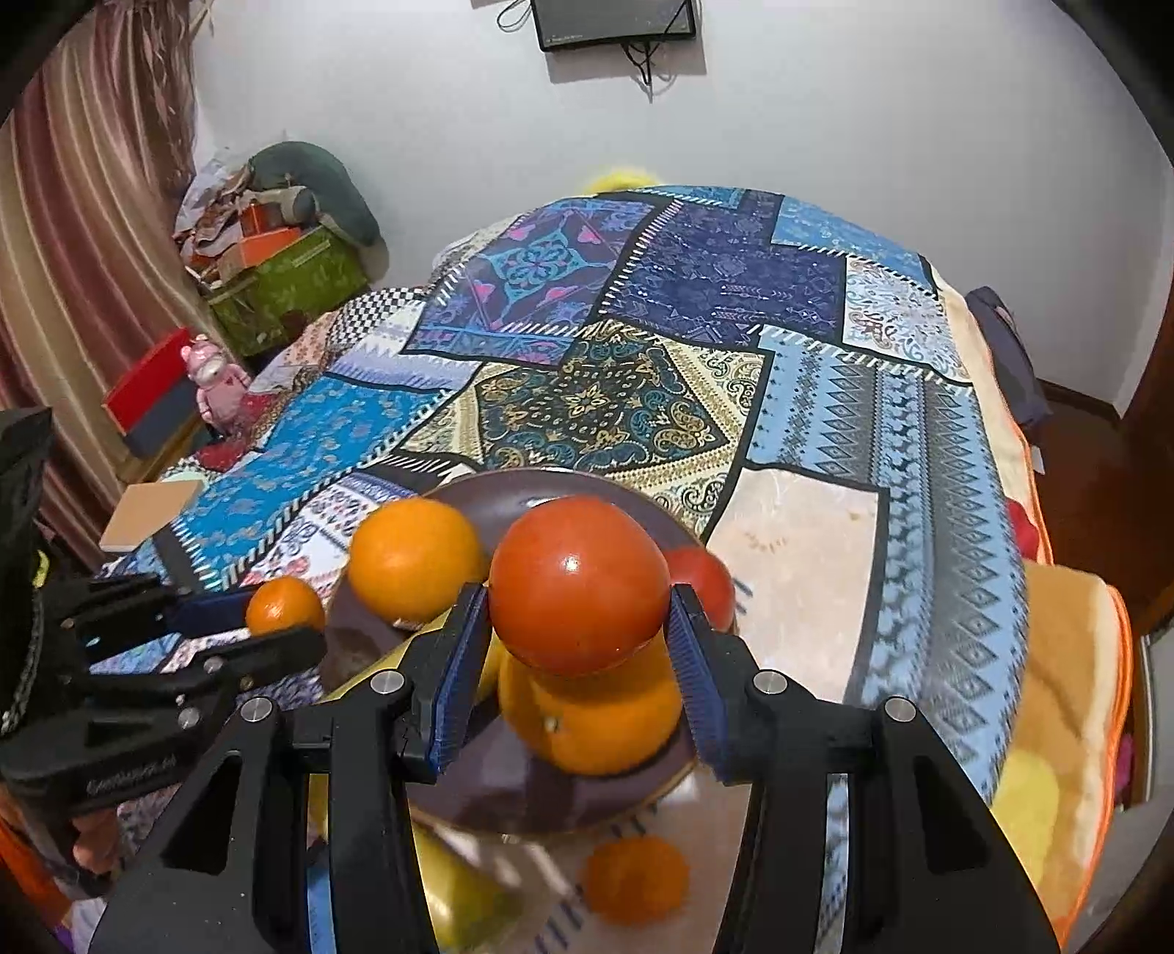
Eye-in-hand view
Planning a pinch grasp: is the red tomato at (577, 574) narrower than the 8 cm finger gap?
Yep
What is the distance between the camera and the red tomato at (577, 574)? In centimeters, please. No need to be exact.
Approx. 10 cm
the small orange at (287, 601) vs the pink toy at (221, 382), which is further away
The pink toy
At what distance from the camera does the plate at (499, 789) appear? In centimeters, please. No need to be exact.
Approx. 15 cm
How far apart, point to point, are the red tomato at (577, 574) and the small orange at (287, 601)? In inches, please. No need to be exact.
Approx. 5 in
